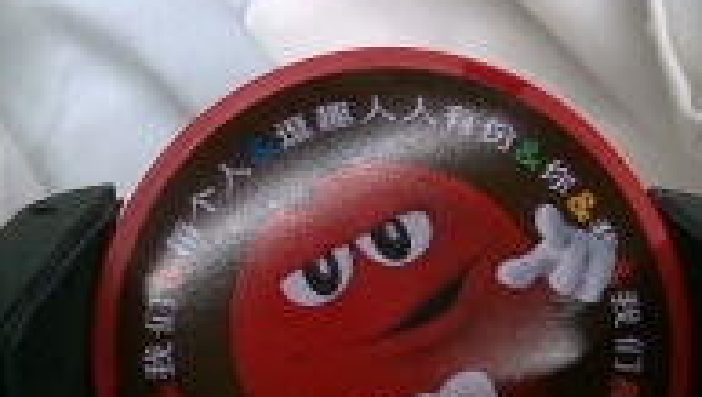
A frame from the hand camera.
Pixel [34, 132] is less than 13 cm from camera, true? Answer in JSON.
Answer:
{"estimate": false}
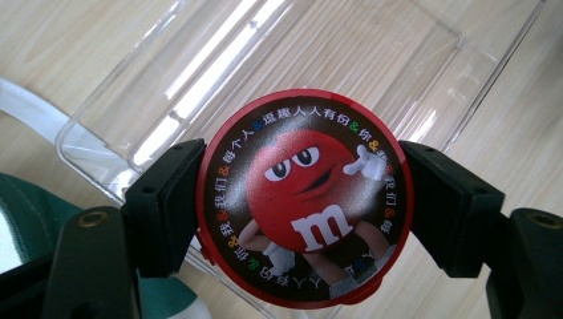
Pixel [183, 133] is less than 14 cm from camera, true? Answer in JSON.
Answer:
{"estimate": false}
